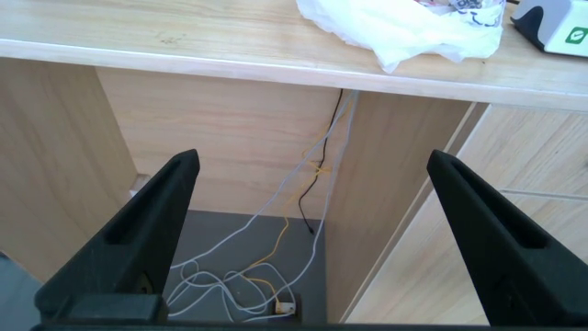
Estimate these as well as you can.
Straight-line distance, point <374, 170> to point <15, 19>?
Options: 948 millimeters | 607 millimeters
607 millimeters
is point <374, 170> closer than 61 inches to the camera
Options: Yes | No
Yes
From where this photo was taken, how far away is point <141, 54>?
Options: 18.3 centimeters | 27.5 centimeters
27.5 centimeters
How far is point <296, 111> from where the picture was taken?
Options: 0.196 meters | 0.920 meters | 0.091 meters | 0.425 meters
0.920 meters
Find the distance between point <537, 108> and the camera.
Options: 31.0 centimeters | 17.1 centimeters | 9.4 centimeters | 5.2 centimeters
31.0 centimeters
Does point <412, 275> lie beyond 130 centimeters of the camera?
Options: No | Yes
No
